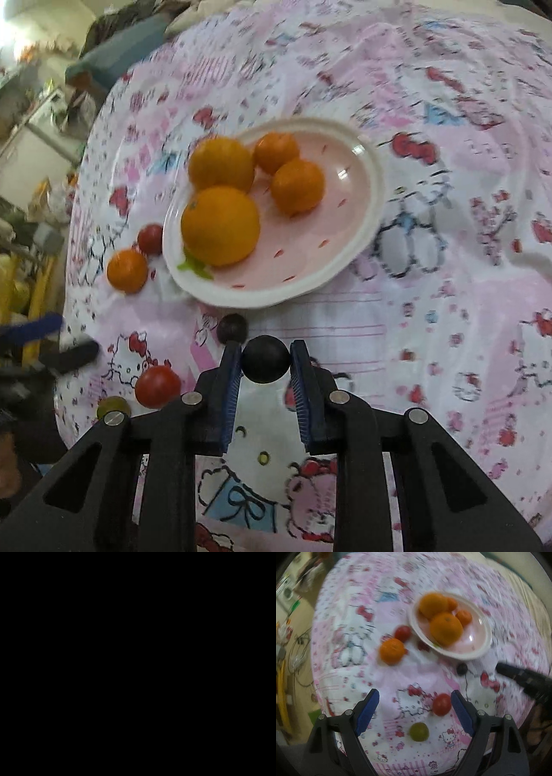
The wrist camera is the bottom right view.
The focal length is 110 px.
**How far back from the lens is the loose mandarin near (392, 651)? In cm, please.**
I'd say 16 cm.

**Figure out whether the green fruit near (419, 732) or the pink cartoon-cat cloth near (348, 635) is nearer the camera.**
I'd say the green fruit.

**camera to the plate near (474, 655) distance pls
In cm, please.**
Close to 18 cm.

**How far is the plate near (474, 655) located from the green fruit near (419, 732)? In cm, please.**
It's about 16 cm.

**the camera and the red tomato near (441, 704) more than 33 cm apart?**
No.

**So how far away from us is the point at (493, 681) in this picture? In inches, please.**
Roughly 7 in from the viewpoint.

